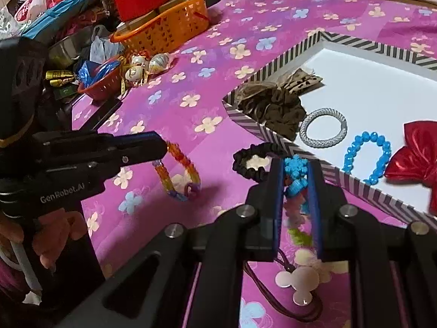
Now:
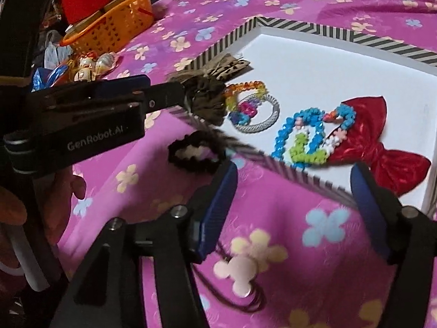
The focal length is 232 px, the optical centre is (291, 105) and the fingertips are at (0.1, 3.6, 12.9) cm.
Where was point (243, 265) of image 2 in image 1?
[305, 275]
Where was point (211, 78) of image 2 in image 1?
[285, 92]
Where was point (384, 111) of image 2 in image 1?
out of view
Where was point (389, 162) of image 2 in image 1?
out of view
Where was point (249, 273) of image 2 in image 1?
[311, 284]
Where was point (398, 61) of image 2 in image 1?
out of view
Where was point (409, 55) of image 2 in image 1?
out of view
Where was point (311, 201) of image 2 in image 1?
[376, 216]
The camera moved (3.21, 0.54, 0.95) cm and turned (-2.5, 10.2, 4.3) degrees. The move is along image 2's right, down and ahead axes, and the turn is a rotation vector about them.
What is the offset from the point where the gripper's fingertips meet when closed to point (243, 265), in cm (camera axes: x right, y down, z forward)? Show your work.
Match in image 1: (305, 275)
Lens distortion: too large to triangulate
Depth ≈ 14.6 cm
Right of the camera ≈ -3.7 cm
Down from the camera ≈ 12.3 cm
From the fingertips = (right, down, depth) − fingertips = (-3.7, 12.3, 14.6) − (0.1, 3.6, 12.9) = (-3.8, 8.7, 1.7) cm
Between the fingers? no
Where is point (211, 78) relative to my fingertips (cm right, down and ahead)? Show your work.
Match in image 1: (285, 92)
Lens distortion: too large to triangulate
Depth ≈ 27.6 cm
Right of the camera ≈ -10.0 cm
Down from the camera ≈ -3.4 cm
From the fingertips = (right, down, depth) − fingertips = (-10.0, -3.4, 27.6) − (0.1, 3.6, 12.9) = (-10.1, -7.0, 14.7) cm
Between the fingers? no
